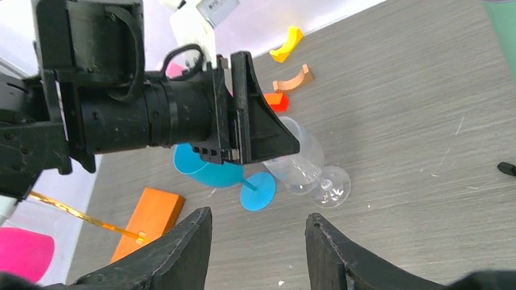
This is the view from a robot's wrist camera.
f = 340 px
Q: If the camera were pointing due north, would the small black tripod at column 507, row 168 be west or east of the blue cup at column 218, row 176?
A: east
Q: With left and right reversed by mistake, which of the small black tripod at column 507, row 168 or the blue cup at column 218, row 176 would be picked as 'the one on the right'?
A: the blue cup
